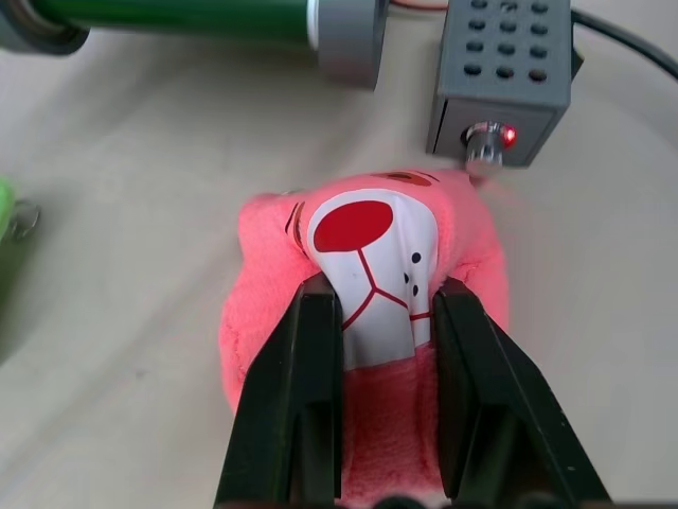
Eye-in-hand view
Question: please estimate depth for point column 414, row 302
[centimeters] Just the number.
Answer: 8.1

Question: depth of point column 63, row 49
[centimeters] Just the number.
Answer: 12.2

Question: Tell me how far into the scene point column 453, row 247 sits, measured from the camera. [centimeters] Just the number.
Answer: 8.9

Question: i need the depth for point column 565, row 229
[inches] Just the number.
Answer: 5.3

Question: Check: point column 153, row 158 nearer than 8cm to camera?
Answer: no

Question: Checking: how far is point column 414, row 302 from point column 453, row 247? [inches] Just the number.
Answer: 0.7

